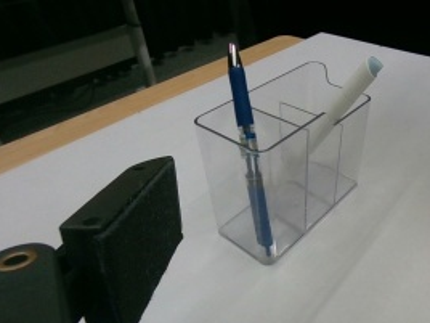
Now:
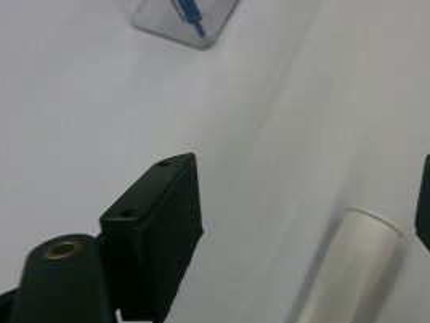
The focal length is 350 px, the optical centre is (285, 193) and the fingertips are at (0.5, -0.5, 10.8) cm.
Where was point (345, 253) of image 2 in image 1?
out of view
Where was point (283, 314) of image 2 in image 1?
out of view
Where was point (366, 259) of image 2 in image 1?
out of view
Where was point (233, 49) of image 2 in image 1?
[288, 270]
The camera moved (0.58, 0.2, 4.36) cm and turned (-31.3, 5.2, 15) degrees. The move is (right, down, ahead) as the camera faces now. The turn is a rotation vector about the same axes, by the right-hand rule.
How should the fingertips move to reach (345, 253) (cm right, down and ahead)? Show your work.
Same point in image 1: out of view, so can't triangulate
Depth by eye: about 13.8 cm
Right of the camera = (x - centre x) * depth / focal length = (345 - 285) * 13.8 / 350 = 2.4 cm
Down from the camera = (y - centre y) * depth / focal length = (253 - 193) * 13.8 / 350 = 2.4 cm
Offset = (right, down, depth) - fingertips = (2.4, 2.4, 13.8) - (0.5, -0.5, 10.8) = (1.9, 2.9, 3.0) cm
Between the fingers? no
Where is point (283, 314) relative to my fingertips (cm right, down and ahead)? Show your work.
Same point in image 1: out of view, so can't triangulate
Depth by eye: about 15.7 cm
Right of the camera = (x - centre x) * depth / focal length = (283 - 285) * 15.7 / 350 = -0.1 cm
Down from the camera = (y - centre y) * depth / focal length = (314 - 193) * 15.7 / 350 = 5.4 cm
Offset = (right, down, depth) - fingertips = (-0.1, 5.4, 15.7) - (0.5, -0.5, 10.8) = (-0.6, 5.9, 4.9) cm
Between the fingers? no
